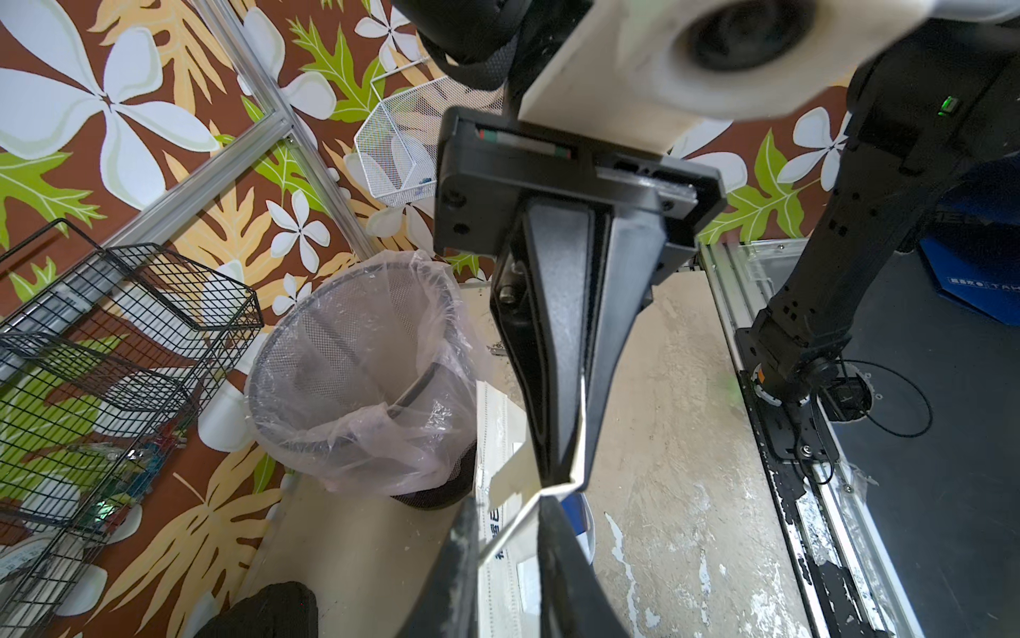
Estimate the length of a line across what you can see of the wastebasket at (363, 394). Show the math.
Physical span ≈ 26.3 cm
Edges: (351, 492), (382, 253)
Apparent span = sqrt((382 - 351)^2 + (492 - 253)^2) = 241 px
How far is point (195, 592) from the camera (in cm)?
48.9
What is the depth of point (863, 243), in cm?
30.9
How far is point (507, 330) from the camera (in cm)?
14.2
